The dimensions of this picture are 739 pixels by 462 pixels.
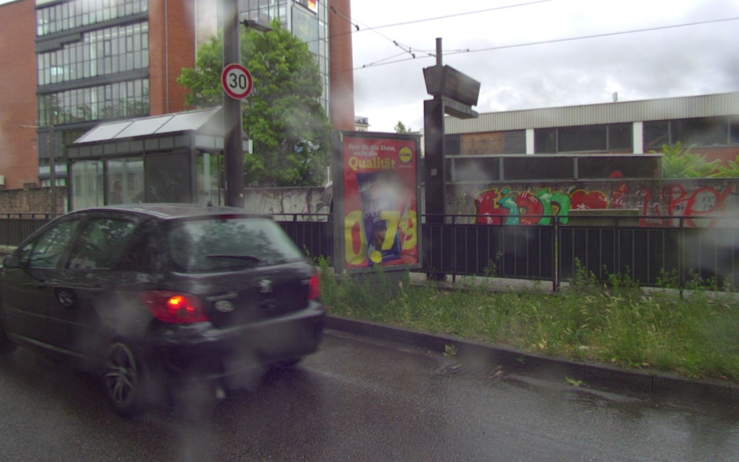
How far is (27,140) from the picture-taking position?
4313 cm

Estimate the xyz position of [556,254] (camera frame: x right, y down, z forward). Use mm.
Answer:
(2471, 299, 7285)

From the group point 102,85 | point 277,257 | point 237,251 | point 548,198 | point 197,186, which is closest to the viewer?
point 237,251

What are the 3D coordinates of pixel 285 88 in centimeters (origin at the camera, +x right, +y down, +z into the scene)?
(-501, -825, 3177)

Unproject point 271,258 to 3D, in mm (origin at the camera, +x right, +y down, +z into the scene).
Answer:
(-716, 190, 3961)

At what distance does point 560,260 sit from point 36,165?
1825 inches

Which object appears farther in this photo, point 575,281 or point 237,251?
point 575,281

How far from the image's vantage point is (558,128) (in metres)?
22.5

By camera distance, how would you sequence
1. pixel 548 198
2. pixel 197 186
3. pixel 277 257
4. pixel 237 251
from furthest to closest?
pixel 548 198 > pixel 197 186 > pixel 277 257 > pixel 237 251

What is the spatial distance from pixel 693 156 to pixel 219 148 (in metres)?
14.3

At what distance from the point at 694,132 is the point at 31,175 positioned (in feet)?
149

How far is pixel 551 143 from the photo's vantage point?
22.7m

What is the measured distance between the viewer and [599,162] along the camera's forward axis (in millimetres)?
19657

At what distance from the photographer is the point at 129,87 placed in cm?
4139

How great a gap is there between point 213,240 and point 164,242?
0.92 m

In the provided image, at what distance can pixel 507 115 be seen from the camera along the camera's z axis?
23.3 meters

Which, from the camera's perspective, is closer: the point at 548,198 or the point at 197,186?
the point at 197,186

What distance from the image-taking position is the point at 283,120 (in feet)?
102

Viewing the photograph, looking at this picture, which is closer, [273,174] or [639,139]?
[639,139]

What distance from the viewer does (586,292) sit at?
7.01 meters

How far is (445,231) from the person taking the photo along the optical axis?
26.0ft

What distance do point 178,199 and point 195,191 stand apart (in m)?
0.45

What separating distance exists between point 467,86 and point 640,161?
12866mm
